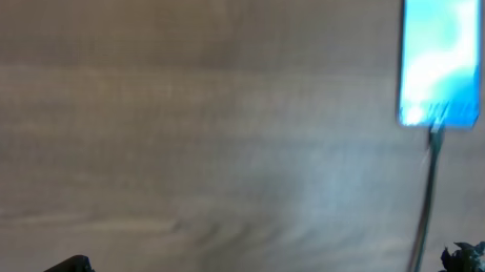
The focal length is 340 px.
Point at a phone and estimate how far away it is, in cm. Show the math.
Position in the image: (439, 100)
Opposite edges: (402, 47), (479, 50)
Size in pixels = sqrt((479 - 402)^2 + (50 - 47)^2) = 77 px
Actual size ≈ 7.6 cm
Depth = focal length * actual size / size in pixels = 340 * 7.6 / 77 = 33.6 cm
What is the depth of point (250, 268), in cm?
33.5
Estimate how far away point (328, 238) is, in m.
0.333
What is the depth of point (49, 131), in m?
0.375
